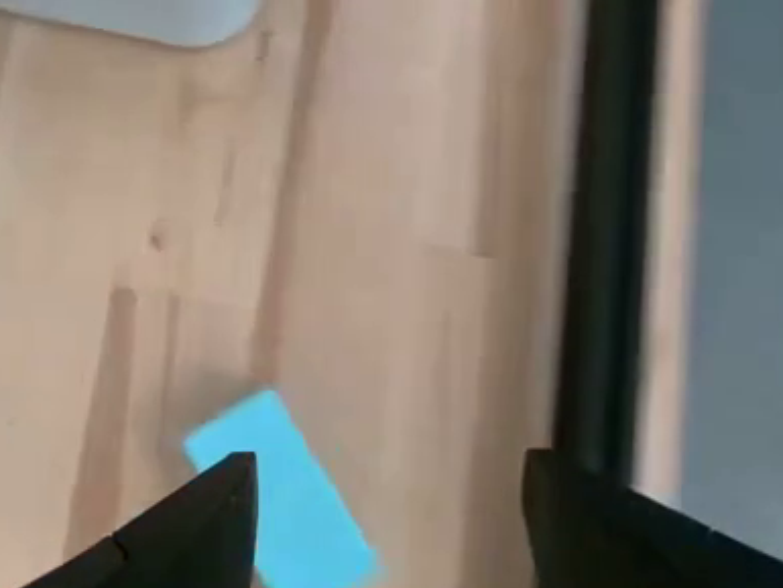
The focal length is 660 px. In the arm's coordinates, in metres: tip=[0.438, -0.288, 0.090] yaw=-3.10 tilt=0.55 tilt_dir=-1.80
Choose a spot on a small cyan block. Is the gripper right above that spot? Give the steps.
Small cyan block: at (281, 511)
Where the gripper would land: (329, 475)
Offset right in the picture ≈ -0.013 m
Offset up in the picture ≈ -0.009 m
Picture right, in the arm's axes = (cos(yaw), sin(yaw)) = (cos(-3.10), sin(-3.10)) = (-0.999, -0.042)
Picture up, in the arm's axes = (-sin(yaw), cos(yaw)) = (0.042, -0.999)
Move = offset right · picture right + offset up · picture up = -0.013 · (-0.999, -0.042) + (-0.009) · (0.042, -0.999) = (0.013, 0.010) m
New position = tip + move = (0.438, -0.288) + (0.013, 0.010) = (0.451, -0.278) m
Length of the move = √(0.013² + 0.010²) = 0.016 m
Lined up (within 0.02 m)? 0.016 < 0.02, so yes
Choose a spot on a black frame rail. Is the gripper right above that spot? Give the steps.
Black frame rail: at (613, 239)
Where the gripper would land: (329, 475)
Offset right in the picture ≈ 0.091 m
Offset up in the picture ≈ 0.075 m
Picture right, in the arm's axes = (cos(yaw), sin(yaw)) = (cos(-3.10), sin(-3.10)) = (-0.999, -0.042)
Picture up, in the arm's axes = (-sin(yaw), cos(yaw)) = (0.042, -0.999)
Move = offset right · picture right + offset up · picture up = 0.091 · (-0.999, -0.042) + 0.075 · (0.042, -0.999) = (-0.088, -0.079) m
New position = tip + move = (0.438, -0.288) + (-0.088, -0.079) = (0.350, -0.367) m
Length of the move = √((-0.088)² + (-0.079)²) = 0.118 m
Lined up (within 0.02 m)? 0.118 ≥ 0.02, so no
